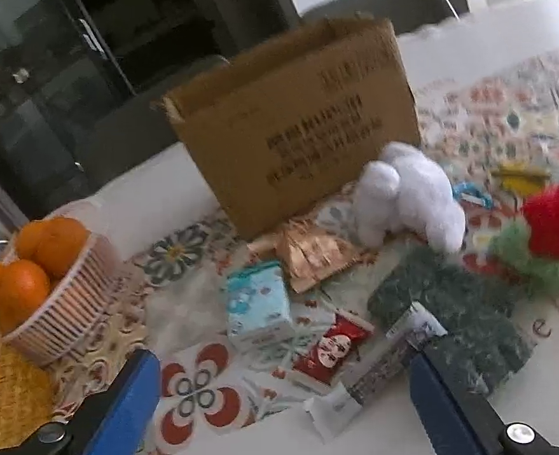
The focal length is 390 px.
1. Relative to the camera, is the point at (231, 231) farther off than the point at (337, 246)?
yes
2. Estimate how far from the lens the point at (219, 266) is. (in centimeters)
41.7
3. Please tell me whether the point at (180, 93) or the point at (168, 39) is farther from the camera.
point at (168, 39)
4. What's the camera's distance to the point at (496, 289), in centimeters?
24.1
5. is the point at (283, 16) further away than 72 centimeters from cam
yes
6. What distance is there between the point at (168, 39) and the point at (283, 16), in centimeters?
194.6
